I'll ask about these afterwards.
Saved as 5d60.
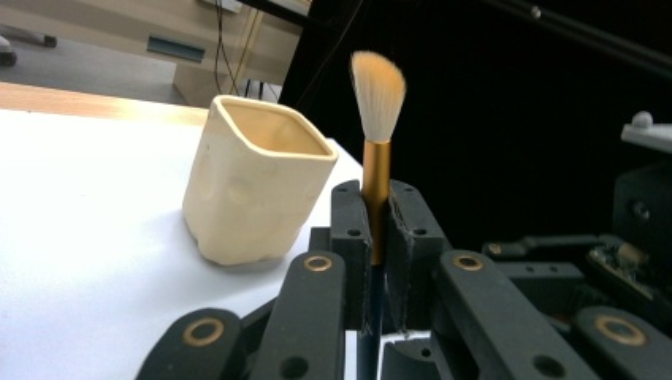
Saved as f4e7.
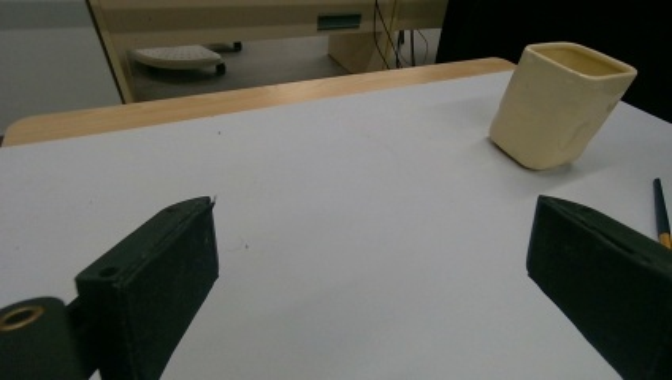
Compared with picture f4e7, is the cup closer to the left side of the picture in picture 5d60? yes
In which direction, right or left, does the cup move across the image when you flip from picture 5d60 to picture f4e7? right
